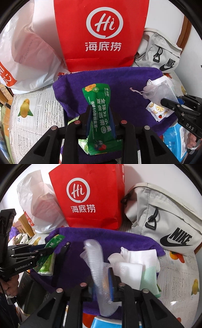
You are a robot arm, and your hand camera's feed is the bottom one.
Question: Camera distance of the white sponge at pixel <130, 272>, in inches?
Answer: 4.6 in.

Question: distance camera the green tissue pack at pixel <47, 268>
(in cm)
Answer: Looks like 17.0 cm.

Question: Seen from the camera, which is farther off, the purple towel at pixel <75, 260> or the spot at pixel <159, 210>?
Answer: The purple towel at pixel <75, 260> is further away.

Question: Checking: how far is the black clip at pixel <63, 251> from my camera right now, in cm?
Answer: Looks like 23.2 cm.

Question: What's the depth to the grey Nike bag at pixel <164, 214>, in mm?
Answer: I'd say 135 mm.

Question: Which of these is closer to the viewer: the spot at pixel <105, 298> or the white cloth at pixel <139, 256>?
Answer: The nearer one is the spot at pixel <105, 298>.

